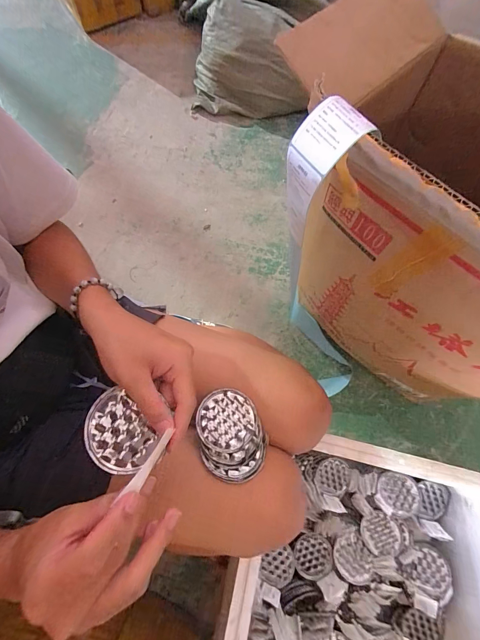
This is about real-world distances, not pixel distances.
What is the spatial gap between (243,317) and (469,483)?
576 millimetres

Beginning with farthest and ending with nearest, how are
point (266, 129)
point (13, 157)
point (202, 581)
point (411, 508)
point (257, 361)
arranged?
point (266, 129) → point (202, 581) → point (411, 508) → point (257, 361) → point (13, 157)

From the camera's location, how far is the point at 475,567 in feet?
1.962

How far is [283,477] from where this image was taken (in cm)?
41.5

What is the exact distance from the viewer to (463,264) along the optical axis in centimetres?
37.5

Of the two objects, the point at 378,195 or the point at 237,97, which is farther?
the point at 237,97

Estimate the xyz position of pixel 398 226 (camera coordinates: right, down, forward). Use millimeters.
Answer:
(200, -122, 399)

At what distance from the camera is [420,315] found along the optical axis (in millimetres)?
479

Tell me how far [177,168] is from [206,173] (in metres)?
0.101

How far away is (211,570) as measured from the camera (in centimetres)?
73.8

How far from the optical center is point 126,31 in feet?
3.960

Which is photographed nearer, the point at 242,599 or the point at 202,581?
the point at 242,599

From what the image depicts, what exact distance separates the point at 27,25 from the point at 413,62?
1774 millimetres

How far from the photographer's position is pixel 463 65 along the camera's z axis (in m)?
0.455

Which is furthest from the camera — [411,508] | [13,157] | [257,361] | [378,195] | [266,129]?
[266,129]

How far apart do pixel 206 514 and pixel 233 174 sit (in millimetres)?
970

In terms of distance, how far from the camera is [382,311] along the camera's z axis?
54.0 centimetres

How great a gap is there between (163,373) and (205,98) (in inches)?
46.75

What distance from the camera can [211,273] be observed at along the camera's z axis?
0.930 m

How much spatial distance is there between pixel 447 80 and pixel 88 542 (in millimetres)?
744

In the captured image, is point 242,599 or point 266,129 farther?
point 266,129

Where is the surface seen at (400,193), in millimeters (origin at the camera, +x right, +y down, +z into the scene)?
(179, -145, 349)

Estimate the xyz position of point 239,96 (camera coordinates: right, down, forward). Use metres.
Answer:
(-0.003, -0.810, 1.070)
